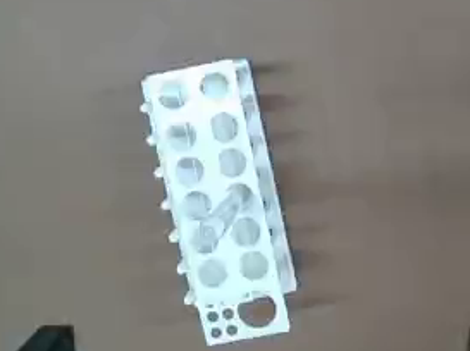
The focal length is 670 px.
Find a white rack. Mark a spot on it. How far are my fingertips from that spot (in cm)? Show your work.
Where the fingertips would meet: pixel (276, 337), depth ~ 15.6 cm
White rack: pixel (217, 202), depth ~ 53.0 cm
Ahead = object depth - fingertip depth = 53.0 - 15.6 = 37.4 cm
Right of the fingertips ~ -6.6 cm
Down from the fingertips ~ 1.3 cm
Total distance = sqrt(ahead**2 + right**2 + down**2) = sqrt(37.4**2 + (-6.6)**2 + 1.3**2) = 38.0 cm
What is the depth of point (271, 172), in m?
0.604
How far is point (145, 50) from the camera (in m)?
0.610
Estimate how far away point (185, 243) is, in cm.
53.6
